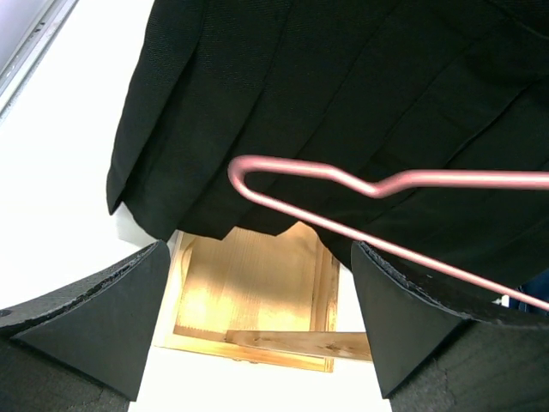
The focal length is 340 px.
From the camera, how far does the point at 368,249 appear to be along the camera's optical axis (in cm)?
13.0

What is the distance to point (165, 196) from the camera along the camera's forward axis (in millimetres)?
318

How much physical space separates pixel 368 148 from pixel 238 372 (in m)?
0.350

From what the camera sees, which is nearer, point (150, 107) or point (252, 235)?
point (150, 107)

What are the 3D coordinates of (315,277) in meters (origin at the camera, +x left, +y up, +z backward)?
(-0.067, -0.107, -0.532)

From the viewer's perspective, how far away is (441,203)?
0.956 feet

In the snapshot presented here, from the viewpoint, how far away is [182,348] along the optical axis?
380 mm

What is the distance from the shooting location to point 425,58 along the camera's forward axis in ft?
0.567

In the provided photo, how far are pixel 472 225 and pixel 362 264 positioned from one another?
0.775 feet

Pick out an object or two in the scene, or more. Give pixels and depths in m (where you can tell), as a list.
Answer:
- skirt [343, 94]: 0.202 m
- hanger [343, 182]

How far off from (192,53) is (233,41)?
2.7 cm

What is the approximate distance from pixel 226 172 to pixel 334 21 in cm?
16.3

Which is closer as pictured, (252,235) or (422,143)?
(422,143)

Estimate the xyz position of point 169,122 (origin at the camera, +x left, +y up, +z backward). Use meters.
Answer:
(0.077, 0.065, -0.250)

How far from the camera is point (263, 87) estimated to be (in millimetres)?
206

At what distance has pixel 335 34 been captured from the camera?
0.557ft

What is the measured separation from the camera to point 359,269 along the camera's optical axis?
0.138m

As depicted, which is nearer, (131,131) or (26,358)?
(26,358)
